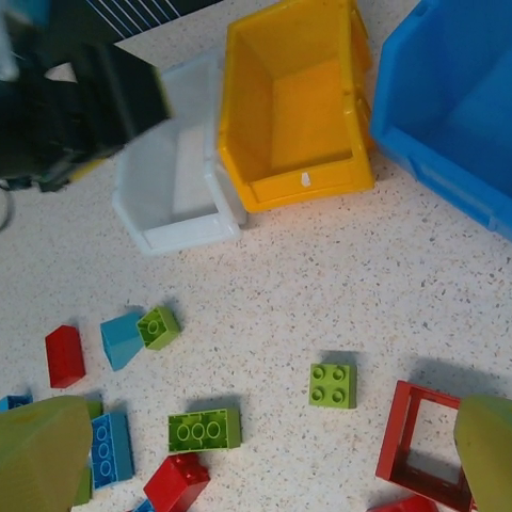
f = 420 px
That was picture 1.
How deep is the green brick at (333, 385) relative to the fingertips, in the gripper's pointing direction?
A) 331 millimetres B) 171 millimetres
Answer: B
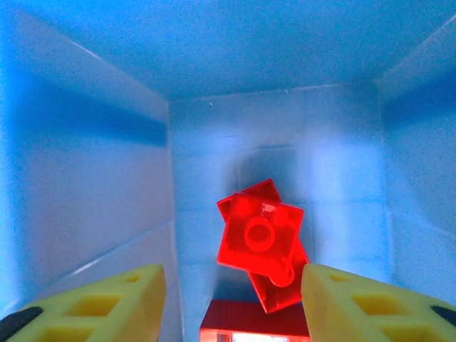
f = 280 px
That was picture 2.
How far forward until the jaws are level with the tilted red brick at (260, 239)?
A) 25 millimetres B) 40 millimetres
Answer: B
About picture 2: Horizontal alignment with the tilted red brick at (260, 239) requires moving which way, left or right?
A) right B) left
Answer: A
